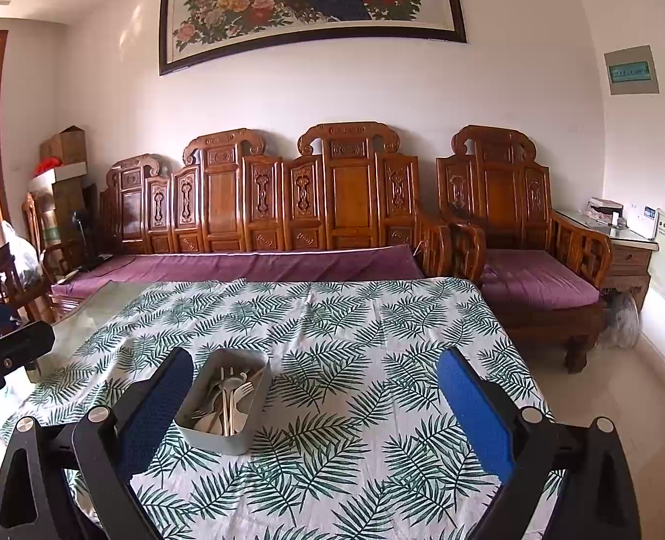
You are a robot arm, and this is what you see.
Is it pixel (285, 182) or pixel (500, 374) that's farther from the camera? Tell me briefly.
In this photo, of pixel (285, 182) and pixel (500, 374), the more distant one is pixel (285, 182).
which is deeper pixel (314, 19) or pixel (194, 138)
Tell me briefly.
Depth comparison of pixel (314, 19) and pixel (194, 138): the farther is pixel (194, 138).
Where in the image do you see any utensils, and how far from the camera (in cm)? If something is missing from the image, reply 'can't see it'.
(226, 399), 48 centimeters
